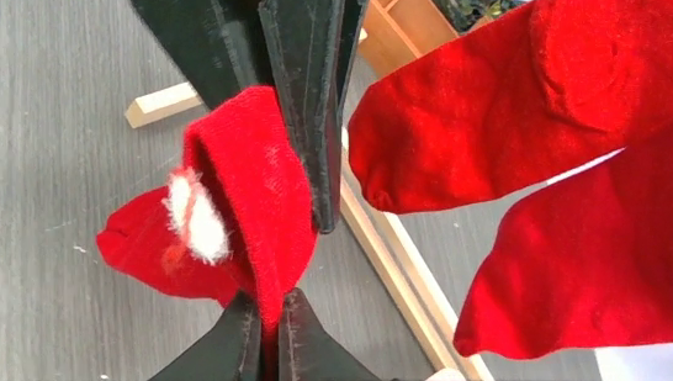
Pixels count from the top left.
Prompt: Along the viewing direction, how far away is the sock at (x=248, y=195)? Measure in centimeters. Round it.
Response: 10 cm.

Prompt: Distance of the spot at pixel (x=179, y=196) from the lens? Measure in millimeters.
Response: 100 mm.

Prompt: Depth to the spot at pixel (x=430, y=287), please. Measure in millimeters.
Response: 435 mm.

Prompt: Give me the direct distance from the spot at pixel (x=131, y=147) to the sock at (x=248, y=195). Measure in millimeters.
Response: 285 mm.

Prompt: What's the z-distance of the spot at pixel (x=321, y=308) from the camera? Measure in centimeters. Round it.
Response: 41 cm.

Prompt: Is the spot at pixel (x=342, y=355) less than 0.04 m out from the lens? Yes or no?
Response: No.

